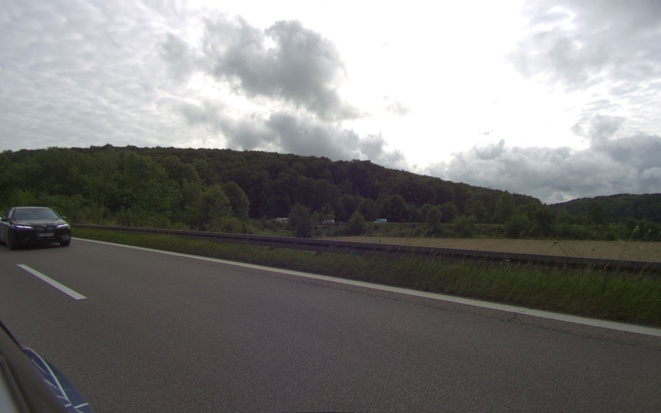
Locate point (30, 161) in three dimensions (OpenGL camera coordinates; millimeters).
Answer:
(-59405, 8662, -69249)

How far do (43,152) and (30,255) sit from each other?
249 ft

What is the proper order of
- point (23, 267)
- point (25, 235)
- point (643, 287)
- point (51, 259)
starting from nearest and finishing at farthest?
point (643, 287)
point (23, 267)
point (51, 259)
point (25, 235)

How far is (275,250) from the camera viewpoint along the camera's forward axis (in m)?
10.1

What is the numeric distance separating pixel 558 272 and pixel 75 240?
2193 cm

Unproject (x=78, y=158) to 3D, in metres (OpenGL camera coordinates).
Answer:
(-52.82, 9.78, -73.41)

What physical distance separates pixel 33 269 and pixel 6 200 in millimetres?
80845

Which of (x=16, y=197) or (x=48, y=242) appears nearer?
(x=48, y=242)

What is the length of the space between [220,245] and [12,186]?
7920 cm

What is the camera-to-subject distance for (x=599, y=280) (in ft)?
15.8

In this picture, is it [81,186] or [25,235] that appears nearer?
[25,235]

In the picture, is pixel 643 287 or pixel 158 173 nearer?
pixel 643 287

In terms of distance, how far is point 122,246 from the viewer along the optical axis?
1458 cm

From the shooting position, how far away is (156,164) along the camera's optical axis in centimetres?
7522

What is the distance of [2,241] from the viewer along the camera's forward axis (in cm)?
1524

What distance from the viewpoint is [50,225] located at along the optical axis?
53.7 feet

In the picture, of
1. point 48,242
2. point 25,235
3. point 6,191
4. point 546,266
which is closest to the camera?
point 546,266

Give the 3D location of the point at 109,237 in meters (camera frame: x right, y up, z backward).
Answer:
(-10.87, -1.56, -17.31)

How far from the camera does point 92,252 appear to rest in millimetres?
12264

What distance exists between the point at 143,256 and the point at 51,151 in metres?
78.1

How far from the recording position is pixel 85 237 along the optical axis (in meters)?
19.5

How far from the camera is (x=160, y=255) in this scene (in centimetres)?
1150

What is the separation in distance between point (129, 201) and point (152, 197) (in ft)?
19.4
